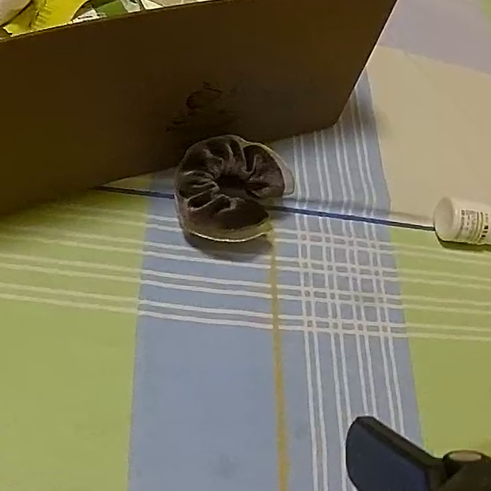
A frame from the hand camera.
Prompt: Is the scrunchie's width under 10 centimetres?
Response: yes

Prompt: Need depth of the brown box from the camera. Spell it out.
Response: twenty-five centimetres

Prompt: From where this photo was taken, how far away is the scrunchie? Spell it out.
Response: twenty-nine centimetres

